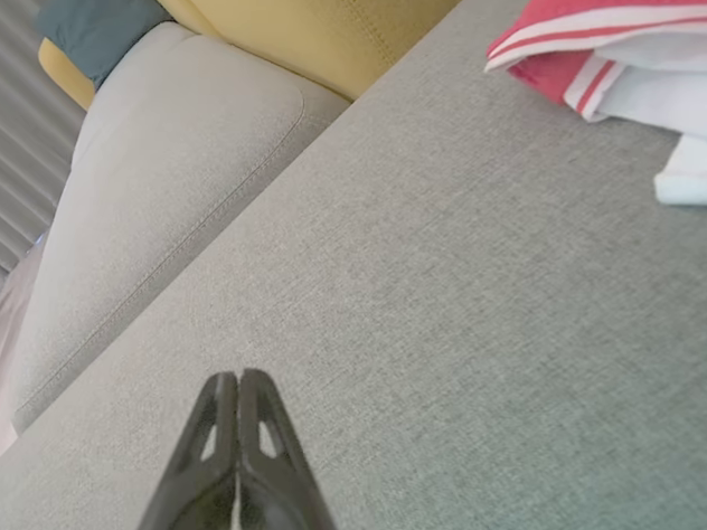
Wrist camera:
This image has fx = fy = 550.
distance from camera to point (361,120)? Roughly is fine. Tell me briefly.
Maybe 14 in.
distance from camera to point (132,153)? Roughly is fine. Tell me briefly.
Maybe 33 in.
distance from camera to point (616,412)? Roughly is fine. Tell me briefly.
Maybe 6 in.
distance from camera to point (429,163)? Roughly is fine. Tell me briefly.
Maybe 10 in.
